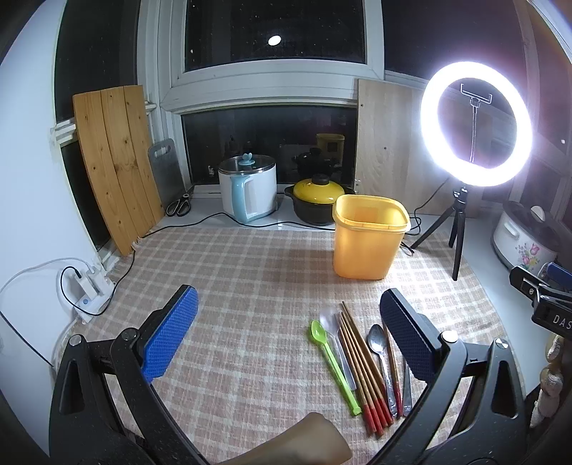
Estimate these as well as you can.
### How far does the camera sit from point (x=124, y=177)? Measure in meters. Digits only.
0.459

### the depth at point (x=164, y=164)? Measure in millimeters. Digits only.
646

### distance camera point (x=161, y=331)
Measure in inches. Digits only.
2.8

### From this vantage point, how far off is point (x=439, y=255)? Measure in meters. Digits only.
0.471

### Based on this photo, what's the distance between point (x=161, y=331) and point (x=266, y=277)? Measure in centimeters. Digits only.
37.4

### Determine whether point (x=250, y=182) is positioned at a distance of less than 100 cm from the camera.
Yes.

